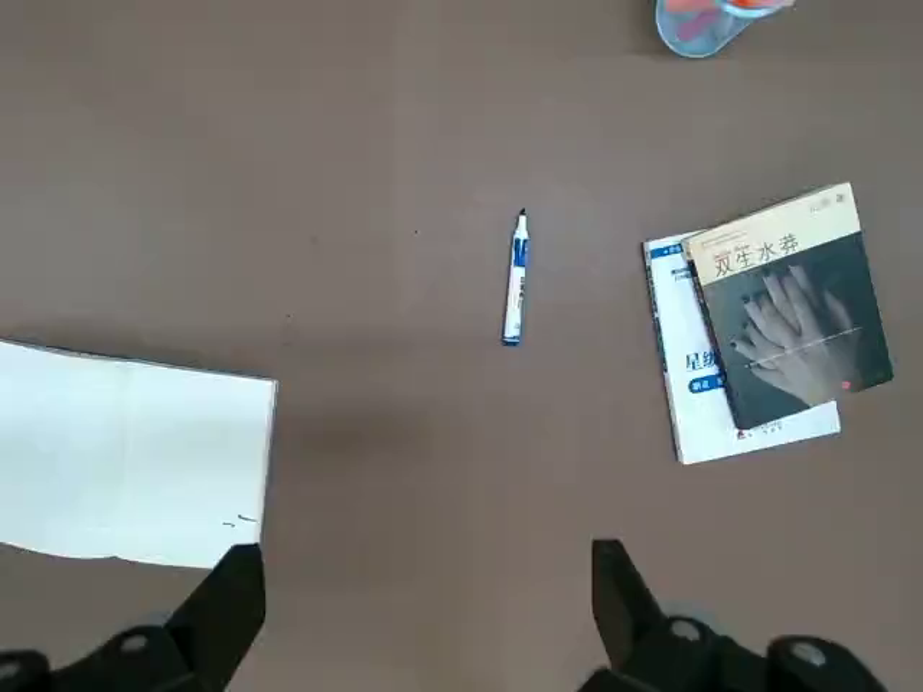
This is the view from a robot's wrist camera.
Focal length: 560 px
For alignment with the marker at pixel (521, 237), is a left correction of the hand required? No
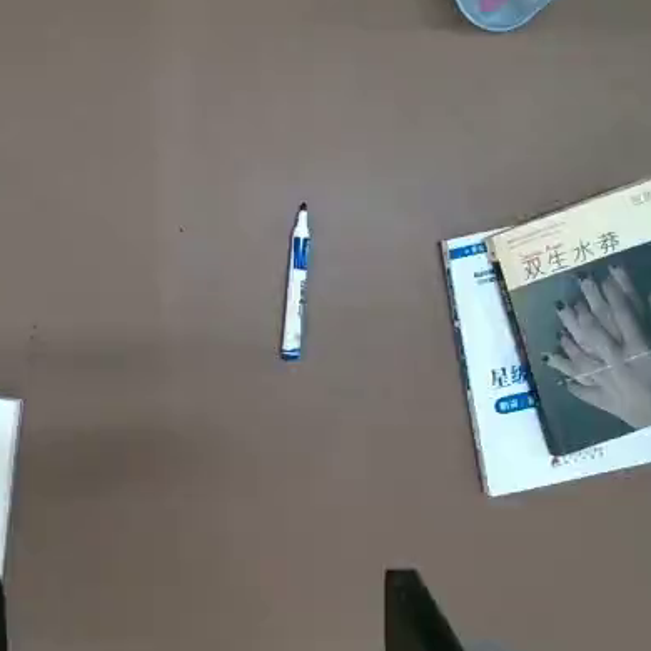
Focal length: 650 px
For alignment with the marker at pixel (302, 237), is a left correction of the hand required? No
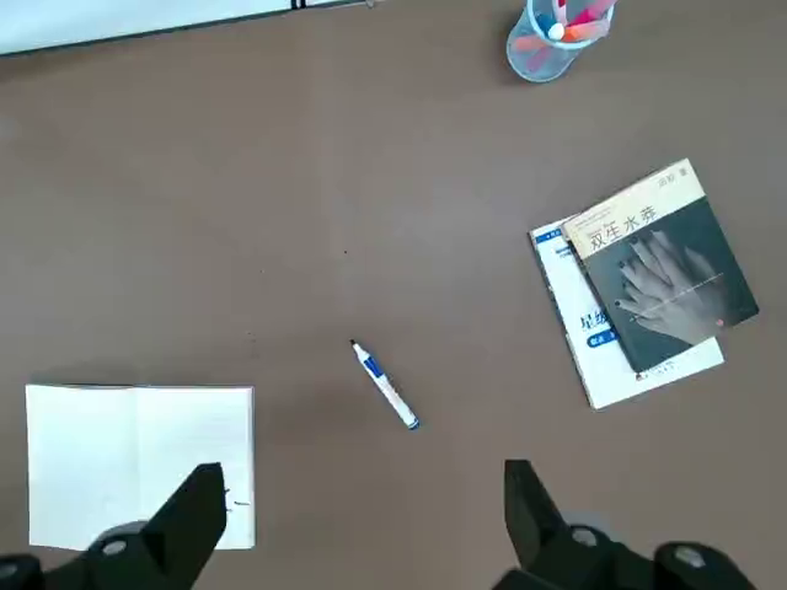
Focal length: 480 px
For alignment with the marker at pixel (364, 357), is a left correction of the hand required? Yes
